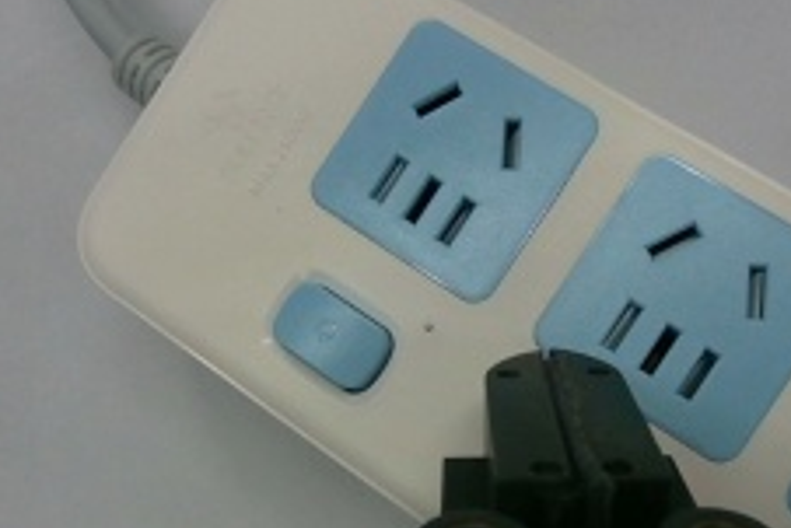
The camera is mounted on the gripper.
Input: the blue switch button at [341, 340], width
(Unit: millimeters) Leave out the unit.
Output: 11
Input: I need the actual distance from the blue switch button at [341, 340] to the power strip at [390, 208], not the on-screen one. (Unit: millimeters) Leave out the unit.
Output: 22
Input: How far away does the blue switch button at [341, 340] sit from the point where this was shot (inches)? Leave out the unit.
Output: 4.5
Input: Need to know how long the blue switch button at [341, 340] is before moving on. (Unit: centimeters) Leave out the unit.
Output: 1.9
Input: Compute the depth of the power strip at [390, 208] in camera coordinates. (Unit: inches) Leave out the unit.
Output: 4.6
